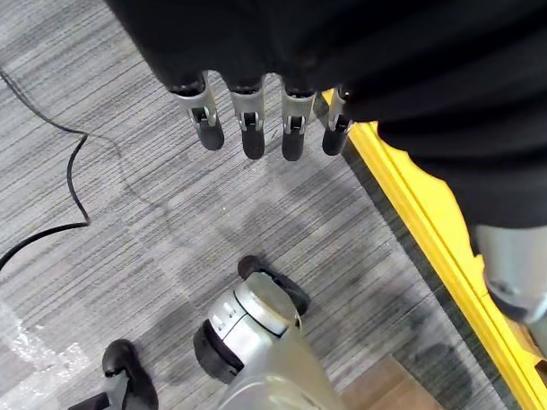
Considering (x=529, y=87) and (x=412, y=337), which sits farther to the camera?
(x=412, y=337)

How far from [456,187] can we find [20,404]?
885 mm

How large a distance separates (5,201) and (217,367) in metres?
0.60

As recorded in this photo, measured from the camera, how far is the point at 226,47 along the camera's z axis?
0.236 feet

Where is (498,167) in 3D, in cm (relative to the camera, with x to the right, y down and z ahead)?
(5.2, -0.9, 6.4)

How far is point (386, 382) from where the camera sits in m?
0.61

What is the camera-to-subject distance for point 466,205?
7.9 cm

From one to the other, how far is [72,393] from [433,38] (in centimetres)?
82.6

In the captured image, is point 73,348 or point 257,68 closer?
point 257,68

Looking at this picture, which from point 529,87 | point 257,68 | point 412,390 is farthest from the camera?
point 412,390

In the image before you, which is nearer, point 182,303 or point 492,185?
point 492,185

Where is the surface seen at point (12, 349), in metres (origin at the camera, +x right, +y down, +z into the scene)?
(-0.546, 0.303, 0.574)

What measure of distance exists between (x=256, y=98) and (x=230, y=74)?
0.179ft

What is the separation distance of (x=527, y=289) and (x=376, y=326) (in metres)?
0.60

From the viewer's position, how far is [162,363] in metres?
0.60

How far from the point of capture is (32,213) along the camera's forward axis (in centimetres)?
58.9

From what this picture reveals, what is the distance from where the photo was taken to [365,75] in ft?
0.21

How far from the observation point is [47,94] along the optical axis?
60.3 centimetres

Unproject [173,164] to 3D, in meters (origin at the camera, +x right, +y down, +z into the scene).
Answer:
(-0.213, -0.086, 0.609)

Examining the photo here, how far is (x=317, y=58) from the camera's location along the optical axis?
66mm

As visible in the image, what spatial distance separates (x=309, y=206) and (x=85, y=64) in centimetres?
55.6

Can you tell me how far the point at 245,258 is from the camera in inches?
24.10

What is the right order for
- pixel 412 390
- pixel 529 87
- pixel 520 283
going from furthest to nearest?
pixel 412 390 → pixel 520 283 → pixel 529 87
